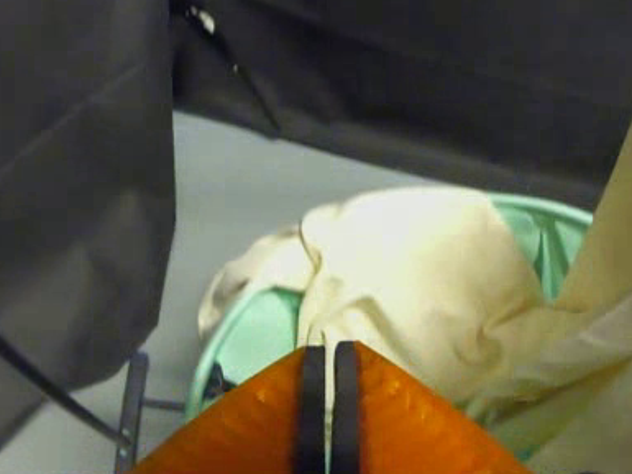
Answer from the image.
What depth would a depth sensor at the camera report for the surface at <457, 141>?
~107.1 cm
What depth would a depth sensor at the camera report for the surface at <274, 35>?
~89.8 cm
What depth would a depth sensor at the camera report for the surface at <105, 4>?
~63.2 cm
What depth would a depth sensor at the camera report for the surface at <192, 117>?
~112.7 cm
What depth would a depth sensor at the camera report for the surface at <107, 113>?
~71.9 cm
